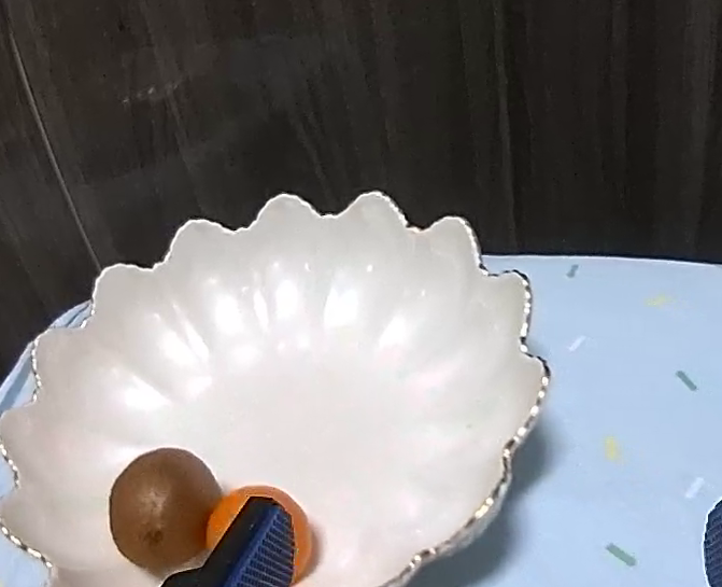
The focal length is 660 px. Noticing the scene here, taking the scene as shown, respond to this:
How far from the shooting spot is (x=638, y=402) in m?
0.32

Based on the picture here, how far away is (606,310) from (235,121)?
356mm

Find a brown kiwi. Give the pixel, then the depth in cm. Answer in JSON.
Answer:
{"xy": [159, 508], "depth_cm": 26.2}

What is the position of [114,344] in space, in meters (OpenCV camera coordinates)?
(-0.153, 0.029, 0.387)

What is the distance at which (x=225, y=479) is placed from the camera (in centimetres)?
33.8

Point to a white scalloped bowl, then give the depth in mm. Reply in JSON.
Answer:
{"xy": [295, 338], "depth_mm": 406}

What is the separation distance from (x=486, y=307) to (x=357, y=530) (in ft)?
0.42

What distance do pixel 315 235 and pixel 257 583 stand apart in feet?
1.06

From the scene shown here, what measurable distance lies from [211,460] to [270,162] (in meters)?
0.32

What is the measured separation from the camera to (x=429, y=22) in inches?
23.25

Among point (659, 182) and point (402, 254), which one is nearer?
point (402, 254)

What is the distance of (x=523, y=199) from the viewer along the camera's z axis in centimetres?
71.7

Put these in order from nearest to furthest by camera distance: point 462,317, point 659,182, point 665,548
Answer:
point 665,548 < point 462,317 < point 659,182

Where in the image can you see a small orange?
(229, 517)

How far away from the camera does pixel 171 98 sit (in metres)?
0.53

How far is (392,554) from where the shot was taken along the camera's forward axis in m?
0.27

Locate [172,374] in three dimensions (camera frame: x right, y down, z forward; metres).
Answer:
(-0.118, 0.048, 0.398)

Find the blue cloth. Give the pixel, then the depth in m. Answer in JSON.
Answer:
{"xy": [662, 423], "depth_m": 0.309}

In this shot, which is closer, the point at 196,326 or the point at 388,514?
the point at 388,514

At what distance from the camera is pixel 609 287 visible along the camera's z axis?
39.9cm

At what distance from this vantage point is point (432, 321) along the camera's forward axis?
369mm
